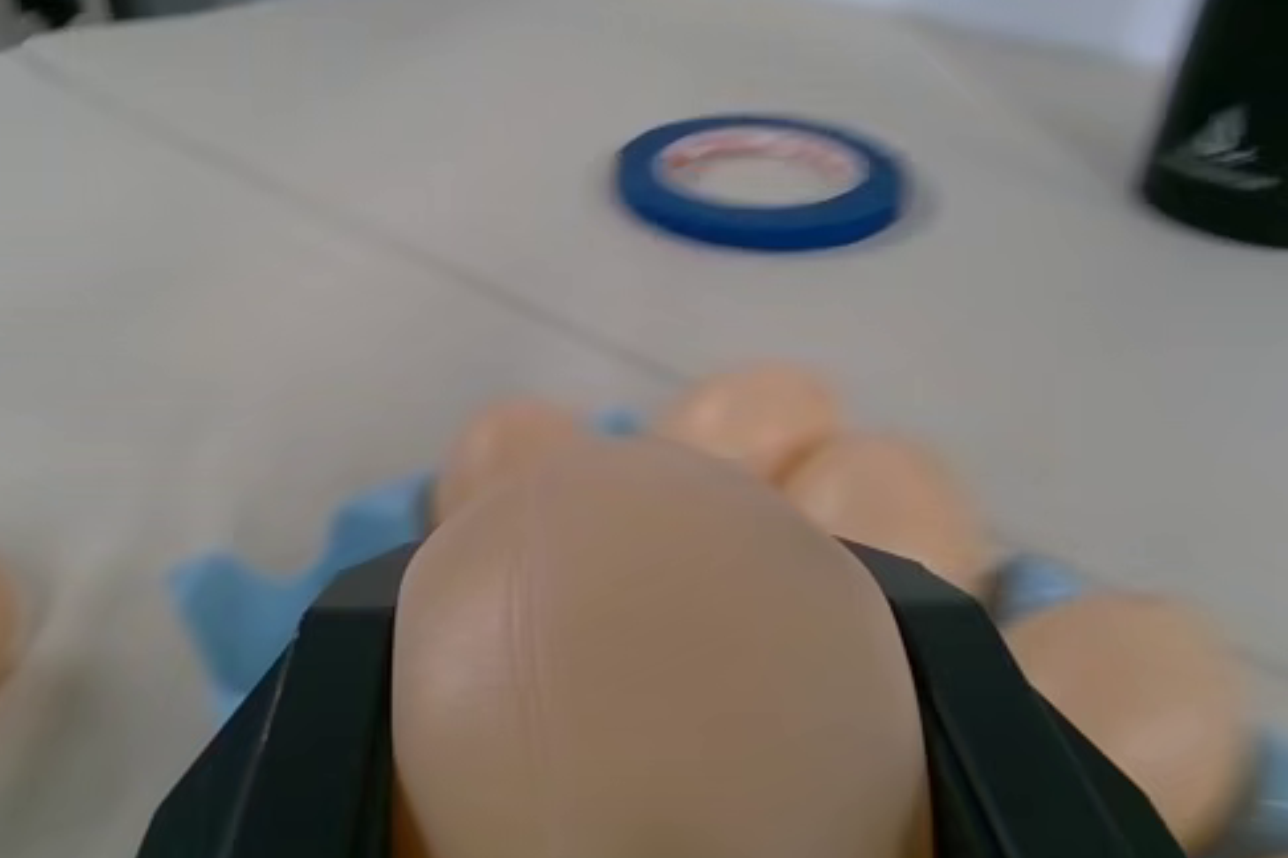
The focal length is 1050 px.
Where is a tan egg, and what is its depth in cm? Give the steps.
Pixel: (663, 806)
Opposite edges: (399, 791), (927, 784)
Span in the image = √((927 − 399)² + (791 − 784)²) = 528 px
Actual span ≈ 3.2 cm
Depth = focal length × actual span / span in the image = 1050 × 3.2 / 528 = 6.4 cm
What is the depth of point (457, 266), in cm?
37.7
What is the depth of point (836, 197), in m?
0.411
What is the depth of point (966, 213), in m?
0.395
